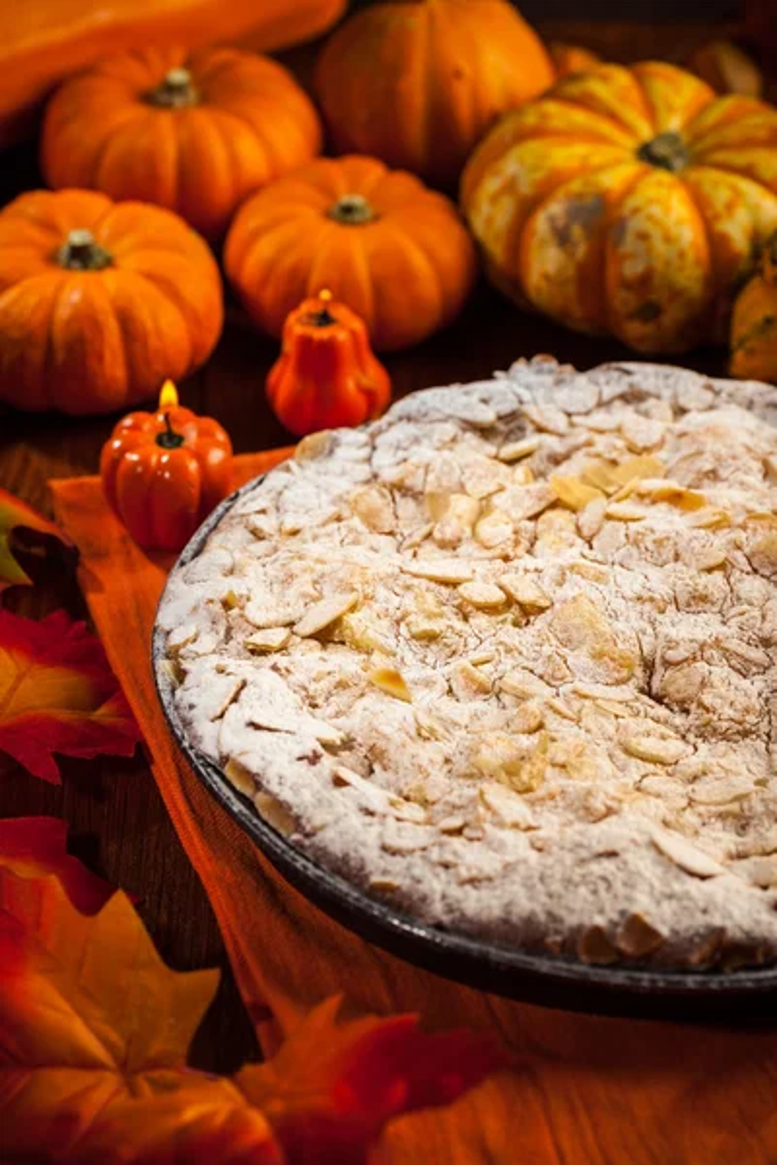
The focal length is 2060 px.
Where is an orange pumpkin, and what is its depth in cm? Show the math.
Position in the image: (179, 131)
Edges: (43, 134), (319, 127)
Size in the image = sqrt((319 - 43)^2 + (134 - 127)^2) = 276 px
Real size: about 9.5 cm
Distance = focal length * real size / size in the image = 2060 * 9.5 / 276 = 70.9 cm
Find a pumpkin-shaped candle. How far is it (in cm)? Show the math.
Position in the image: (166, 472)
Edges: (150, 548), (173, 385)
Size in the image = sqrt((173 - 150)^2 + (548 - 385)^2) = 165 px
Real size: about 4.6 cm
Distance = focal length * real size / size in the image = 2060 * 4.6 / 165 = 57.4 cm
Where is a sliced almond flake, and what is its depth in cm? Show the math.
Position in the image: (686, 855)
Edges: (653, 835), (723, 872)
Size in the image = sqrt((723 - 653)^2 + (872 - 835)^2) = 79 px
Real size: about 1.7 cm
Distance = focal length * real size / size in the image = 2060 * 1.7 / 79 = 44.3 cm
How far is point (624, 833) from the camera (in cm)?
44.2
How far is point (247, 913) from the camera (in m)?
0.476
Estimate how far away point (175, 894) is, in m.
0.490
